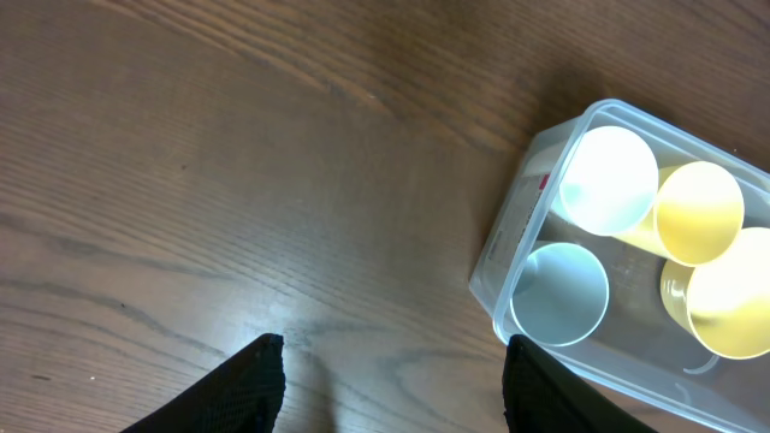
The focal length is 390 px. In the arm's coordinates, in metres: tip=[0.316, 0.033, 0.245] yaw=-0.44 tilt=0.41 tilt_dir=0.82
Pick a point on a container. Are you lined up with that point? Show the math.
Container: pixel (640, 355)
Where the gripper would land: (348, 234)
Offset right in the image ≈ 0.297 m
Offset up in the image ≈ -0.123 m
Image right, in the arm's axes = (cos(yaw), sin(yaw)) = (cos(-0.44), sin(-0.44)) = (0.905, -0.426)
Image up, in the arm's axes = (-sin(yaw), cos(yaw)) = (0.426, 0.905)
Move = offset right * image right + offset up * image up = 0.297 * (0.905, -0.426) + (-0.123) * (0.426, 0.905) = (0.216, -0.238) m
New position = tip + move = (0.316, 0.033) + (0.216, -0.238) = (0.532, -0.205) m
Length of the move = sqrt(0.216^2 + (-0.238)^2) = 0.321 m
Lined up (within 0.02 m)? 0.321 >= 0.02, so no
